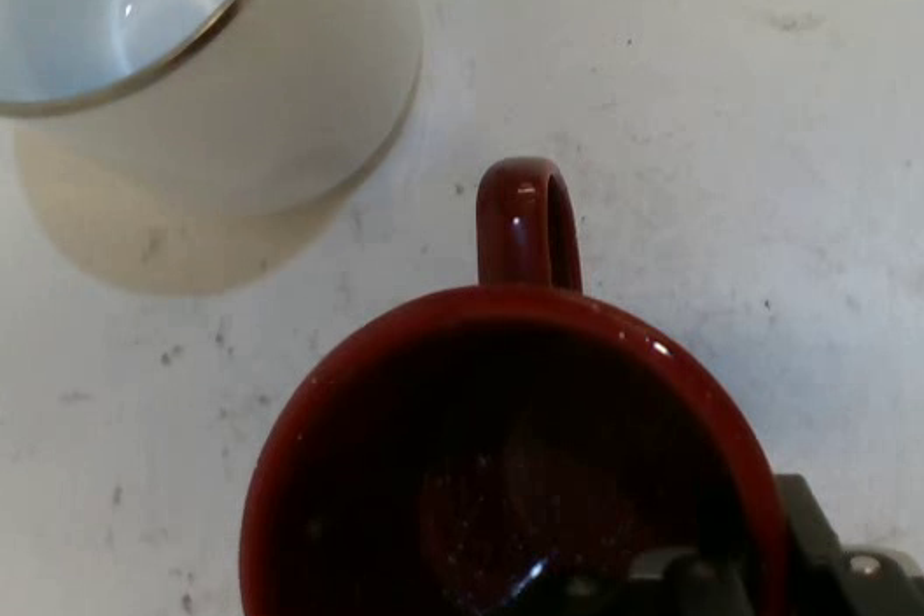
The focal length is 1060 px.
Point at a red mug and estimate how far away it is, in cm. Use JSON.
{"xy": [508, 433], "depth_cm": 22.7}
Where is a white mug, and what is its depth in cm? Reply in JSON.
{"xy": [235, 70], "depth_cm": 21.4}
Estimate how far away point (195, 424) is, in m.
0.295
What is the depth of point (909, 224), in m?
0.273
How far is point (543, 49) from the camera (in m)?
0.292
